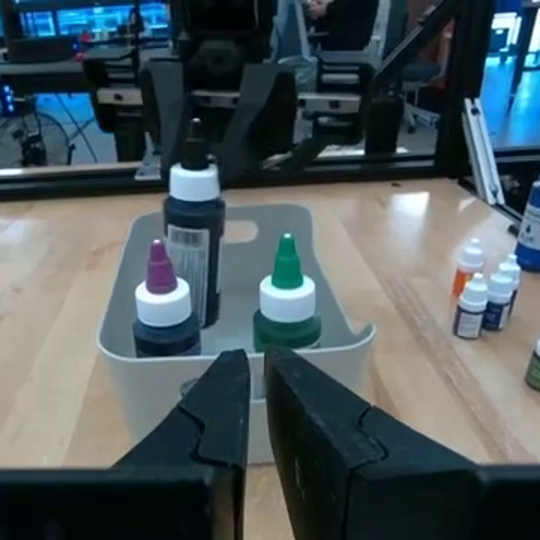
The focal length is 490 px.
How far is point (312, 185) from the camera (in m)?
0.69
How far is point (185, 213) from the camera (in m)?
0.24
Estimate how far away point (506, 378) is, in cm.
32.9
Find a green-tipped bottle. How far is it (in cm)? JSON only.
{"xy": [287, 327], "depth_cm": 24.4}
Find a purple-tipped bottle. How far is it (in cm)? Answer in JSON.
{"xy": [167, 323], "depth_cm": 24.1}
